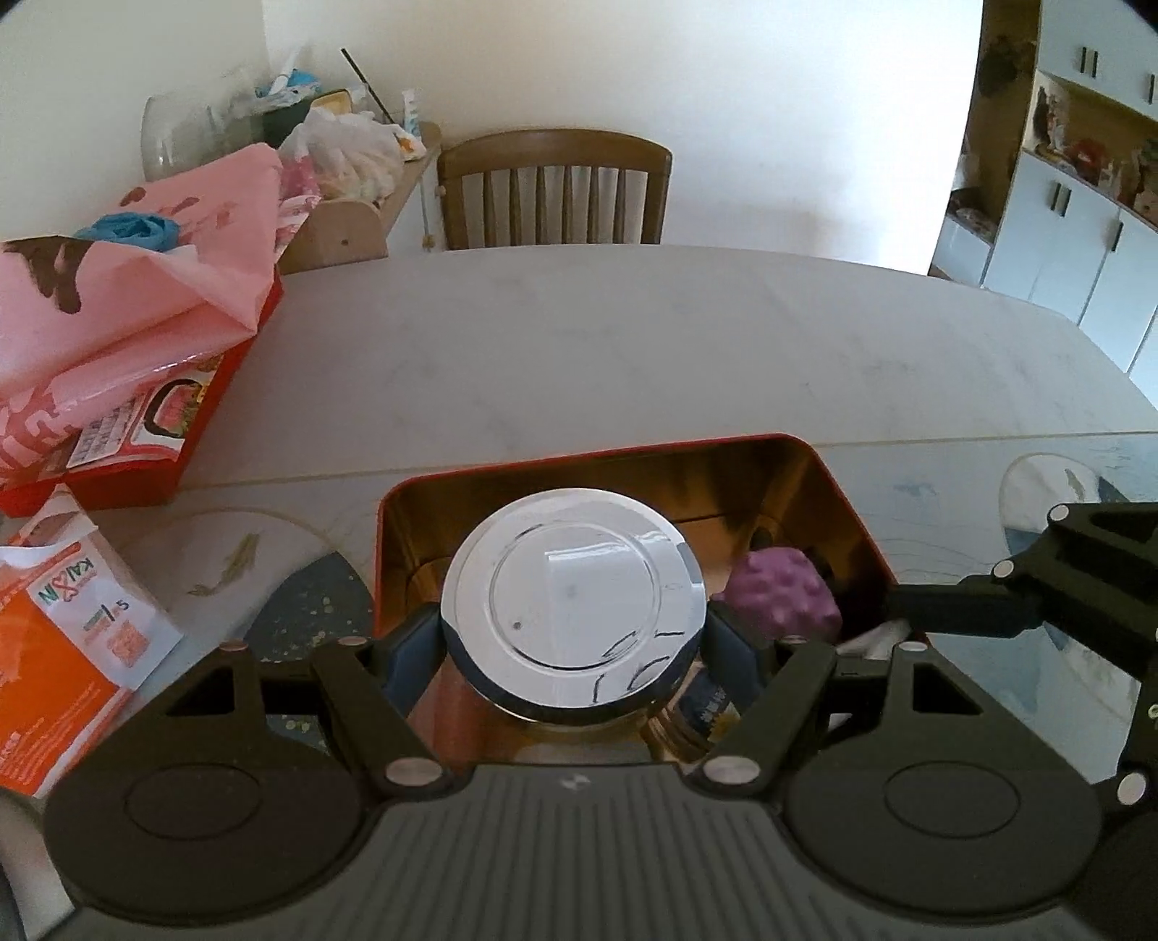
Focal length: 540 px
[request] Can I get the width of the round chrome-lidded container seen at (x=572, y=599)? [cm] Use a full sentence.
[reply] The real width of the round chrome-lidded container seen at (x=572, y=599) is roughly 6.9 centimeters.
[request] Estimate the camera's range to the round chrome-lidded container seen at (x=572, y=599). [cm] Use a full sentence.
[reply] Relative to the camera, the round chrome-lidded container seen at (x=572, y=599) sits at a depth of 13.9 centimeters.
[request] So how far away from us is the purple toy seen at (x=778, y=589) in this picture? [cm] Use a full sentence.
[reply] From where the picture was taken, the purple toy seen at (x=778, y=589) is about 18.0 centimeters away.
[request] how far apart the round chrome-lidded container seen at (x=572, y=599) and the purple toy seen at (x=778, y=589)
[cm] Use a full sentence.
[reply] As the crow flies, the round chrome-lidded container seen at (x=572, y=599) to the purple toy seen at (x=778, y=589) is 8.4 centimeters.
